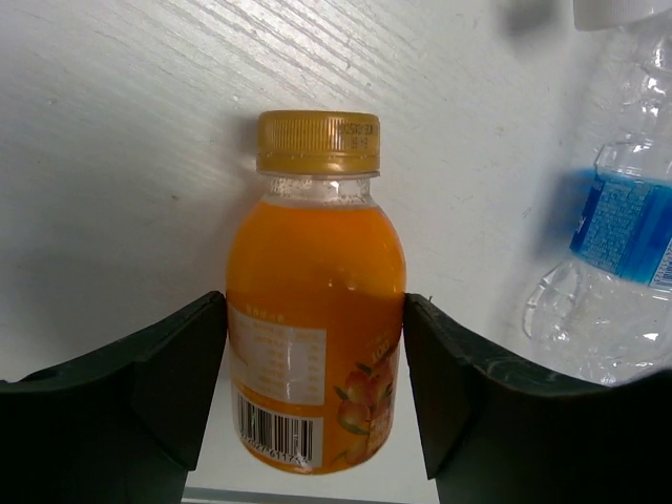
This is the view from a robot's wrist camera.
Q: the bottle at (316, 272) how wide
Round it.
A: 6cm
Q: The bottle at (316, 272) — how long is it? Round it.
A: 11cm
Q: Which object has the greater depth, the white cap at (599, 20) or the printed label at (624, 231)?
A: the printed label
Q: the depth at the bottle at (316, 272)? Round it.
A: 12cm
